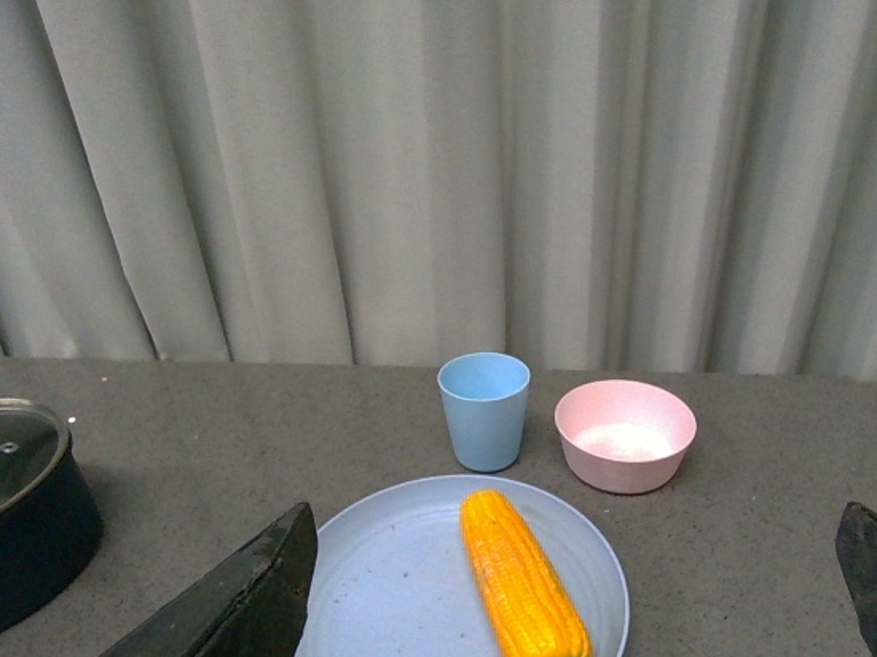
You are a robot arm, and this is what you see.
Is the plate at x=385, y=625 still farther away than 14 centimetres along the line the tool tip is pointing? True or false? true
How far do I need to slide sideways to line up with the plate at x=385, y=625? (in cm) For the plate at x=385, y=625: 9 centimetres to the left.
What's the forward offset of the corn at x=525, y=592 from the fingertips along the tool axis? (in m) 0.19 metres ahead.
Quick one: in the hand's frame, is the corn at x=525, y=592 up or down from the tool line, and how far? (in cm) The gripper's vertical error to the corn at x=525, y=592, expressed in its own frame, is 23 centimetres down.
